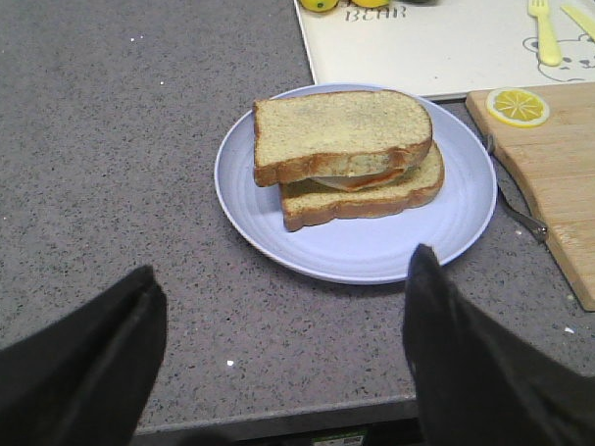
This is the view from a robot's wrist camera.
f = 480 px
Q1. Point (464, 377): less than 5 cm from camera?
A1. no

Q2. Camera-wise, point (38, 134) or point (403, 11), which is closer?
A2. point (38, 134)

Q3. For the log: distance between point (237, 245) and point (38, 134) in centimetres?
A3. 24.4

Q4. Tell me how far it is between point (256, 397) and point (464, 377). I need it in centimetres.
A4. 23.7

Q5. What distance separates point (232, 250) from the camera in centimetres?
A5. 37.5

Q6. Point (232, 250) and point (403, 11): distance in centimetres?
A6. 42.2

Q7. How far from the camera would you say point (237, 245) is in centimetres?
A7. 37.9

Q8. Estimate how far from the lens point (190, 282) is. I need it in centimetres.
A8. 35.6

